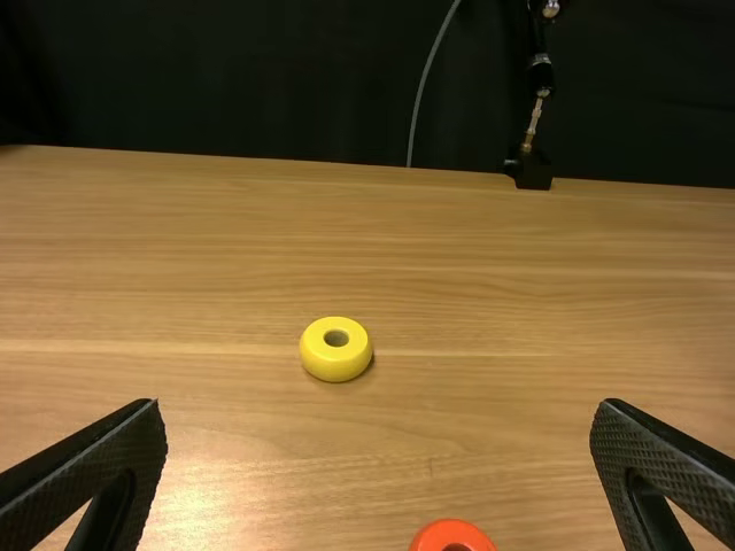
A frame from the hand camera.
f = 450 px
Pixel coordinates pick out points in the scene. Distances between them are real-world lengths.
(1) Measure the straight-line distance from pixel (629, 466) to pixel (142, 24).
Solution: 0.690 m
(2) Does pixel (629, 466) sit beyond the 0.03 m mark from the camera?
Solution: Yes
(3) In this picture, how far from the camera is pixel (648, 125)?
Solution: 0.700 m
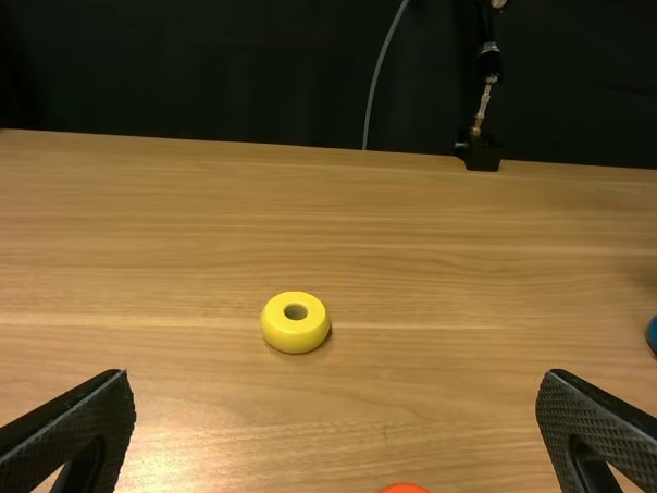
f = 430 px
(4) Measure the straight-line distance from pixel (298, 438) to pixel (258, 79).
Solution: 0.527 m
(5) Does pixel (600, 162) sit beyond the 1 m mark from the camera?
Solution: No
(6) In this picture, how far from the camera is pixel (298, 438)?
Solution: 0.239 m
